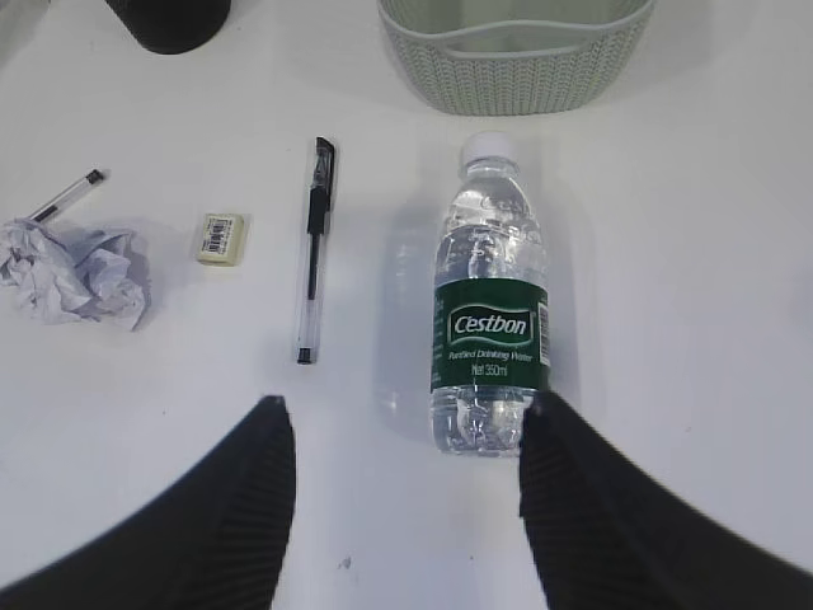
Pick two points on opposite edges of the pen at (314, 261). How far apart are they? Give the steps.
Real size ≈ 14.8 cm
Edges: (305, 364), (326, 140)
Size in the image = √((326 - 305)² + (364 - 140)²) = 225 px
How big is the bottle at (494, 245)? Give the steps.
Real size ≈ 17.5 cm
Edges: (487, 454), (499, 132)
Size in the image = √((499 - 487)² + (454 - 132)²) = 322 px
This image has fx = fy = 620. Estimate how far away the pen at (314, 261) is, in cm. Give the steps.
Depth = focal length × real size / size in the image = 620 × 14.8 / 225 = 40.8 cm
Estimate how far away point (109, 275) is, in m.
0.362
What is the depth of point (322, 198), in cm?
39.6
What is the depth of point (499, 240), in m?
0.320
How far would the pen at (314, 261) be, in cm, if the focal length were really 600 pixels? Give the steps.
Depth = focal length × real size / size in the image = 600 × 14.8 / 225 = 39.5 cm
